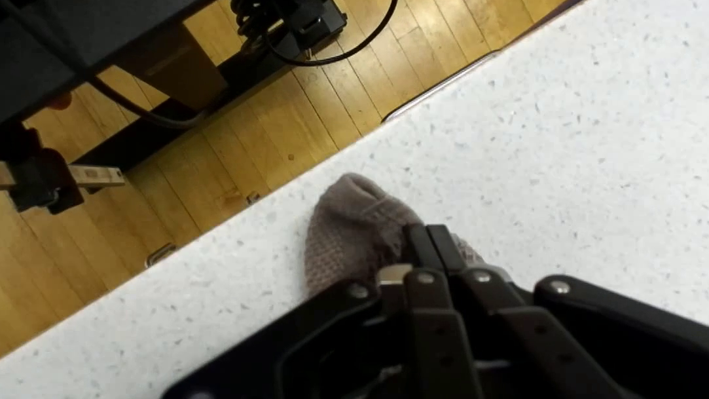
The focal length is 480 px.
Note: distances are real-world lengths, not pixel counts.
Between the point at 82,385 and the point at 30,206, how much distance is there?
15.3cm

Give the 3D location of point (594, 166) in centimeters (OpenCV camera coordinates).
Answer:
(10.4, -1.4, 21.1)

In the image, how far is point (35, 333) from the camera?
3.240 ft

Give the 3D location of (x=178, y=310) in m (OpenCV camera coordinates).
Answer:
(-0.072, 0.045, 0.191)

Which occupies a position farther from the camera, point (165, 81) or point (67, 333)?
point (165, 81)

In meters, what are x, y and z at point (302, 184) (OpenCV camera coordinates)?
(-0.021, -0.006, 0.194)

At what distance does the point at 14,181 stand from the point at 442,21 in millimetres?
977

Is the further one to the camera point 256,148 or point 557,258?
point 256,148

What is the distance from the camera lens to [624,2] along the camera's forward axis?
20.8 cm

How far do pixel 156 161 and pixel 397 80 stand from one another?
1.815ft

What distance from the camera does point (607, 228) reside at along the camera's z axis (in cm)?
21.4

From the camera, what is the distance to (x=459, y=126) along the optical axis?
20.2 cm

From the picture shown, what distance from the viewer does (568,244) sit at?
0.212 metres

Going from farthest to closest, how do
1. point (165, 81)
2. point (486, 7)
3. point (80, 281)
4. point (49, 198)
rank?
1. point (486, 7)
2. point (80, 281)
3. point (165, 81)
4. point (49, 198)

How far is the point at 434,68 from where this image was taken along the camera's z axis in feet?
3.567

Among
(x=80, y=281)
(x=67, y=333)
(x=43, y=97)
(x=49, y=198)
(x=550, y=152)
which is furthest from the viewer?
(x=80, y=281)

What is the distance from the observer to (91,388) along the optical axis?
7.43 inches

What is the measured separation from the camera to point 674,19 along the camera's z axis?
0.211 m

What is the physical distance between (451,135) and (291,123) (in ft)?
2.874

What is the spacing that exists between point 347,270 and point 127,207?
952 millimetres

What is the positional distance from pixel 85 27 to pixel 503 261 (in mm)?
231

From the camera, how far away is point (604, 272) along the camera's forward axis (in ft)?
0.708

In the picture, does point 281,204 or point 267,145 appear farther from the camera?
point 267,145
